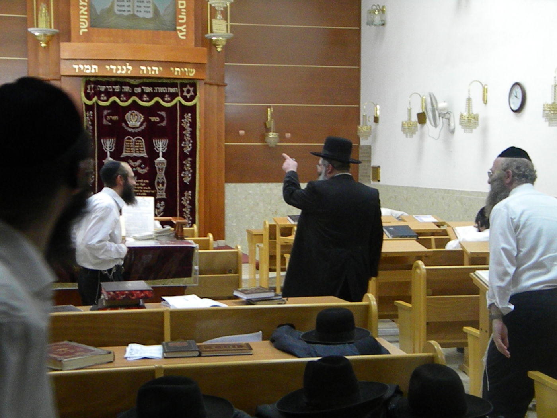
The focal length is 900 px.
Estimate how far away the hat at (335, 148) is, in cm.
585.0
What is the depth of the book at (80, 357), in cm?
367.3
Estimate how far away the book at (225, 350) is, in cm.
420.6
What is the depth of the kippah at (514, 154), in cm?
440.0
